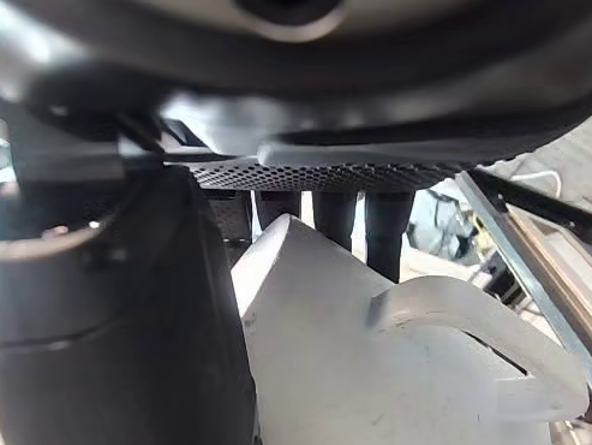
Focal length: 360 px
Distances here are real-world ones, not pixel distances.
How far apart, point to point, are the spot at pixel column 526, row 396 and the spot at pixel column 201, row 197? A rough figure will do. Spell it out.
twelve centimetres
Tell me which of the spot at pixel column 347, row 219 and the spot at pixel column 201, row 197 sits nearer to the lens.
the spot at pixel column 201, row 197
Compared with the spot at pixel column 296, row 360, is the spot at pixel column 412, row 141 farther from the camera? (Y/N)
N
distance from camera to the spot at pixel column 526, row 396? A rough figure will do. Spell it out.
twelve centimetres
